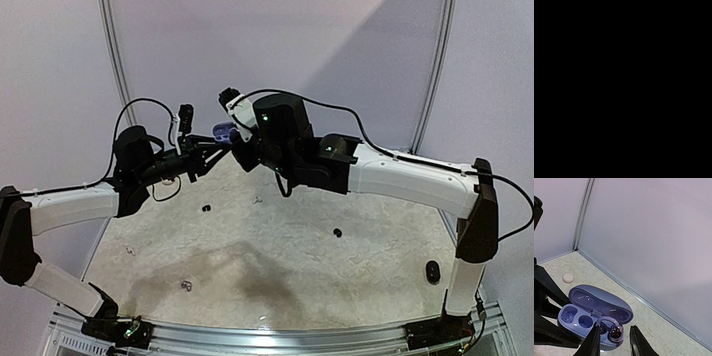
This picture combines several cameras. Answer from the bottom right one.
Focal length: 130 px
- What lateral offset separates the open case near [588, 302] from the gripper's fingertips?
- 2.3 cm to the left
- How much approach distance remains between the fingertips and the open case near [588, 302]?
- about 2.3 cm
